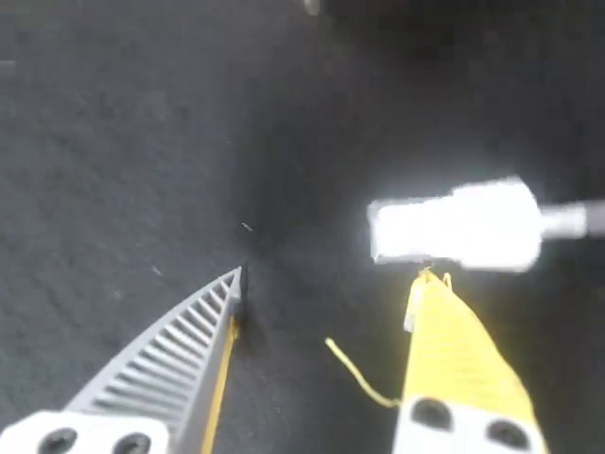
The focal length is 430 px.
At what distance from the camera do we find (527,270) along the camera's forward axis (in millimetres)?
144

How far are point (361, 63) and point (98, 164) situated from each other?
0.279 ft

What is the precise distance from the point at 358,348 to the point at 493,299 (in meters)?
0.049

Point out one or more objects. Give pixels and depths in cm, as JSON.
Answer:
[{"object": "black table", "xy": [114, 114], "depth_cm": 12.9}]

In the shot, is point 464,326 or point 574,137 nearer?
point 464,326

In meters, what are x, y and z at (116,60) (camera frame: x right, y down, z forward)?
(-0.050, -0.047, 0.124)

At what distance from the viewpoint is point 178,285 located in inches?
5.78

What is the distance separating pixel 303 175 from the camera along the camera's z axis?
0.441 ft

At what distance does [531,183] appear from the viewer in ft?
0.441

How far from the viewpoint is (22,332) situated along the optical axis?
15.3 centimetres

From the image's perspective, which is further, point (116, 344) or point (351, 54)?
point (116, 344)

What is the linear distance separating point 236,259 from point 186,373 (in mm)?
56

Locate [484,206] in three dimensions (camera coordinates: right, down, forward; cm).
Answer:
(6.1, -0.6, 13.7)

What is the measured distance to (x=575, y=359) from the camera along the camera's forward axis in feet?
0.509

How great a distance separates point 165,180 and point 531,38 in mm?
114

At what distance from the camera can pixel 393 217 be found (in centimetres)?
13.8

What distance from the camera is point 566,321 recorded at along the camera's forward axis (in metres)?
0.150

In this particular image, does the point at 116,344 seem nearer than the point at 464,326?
No
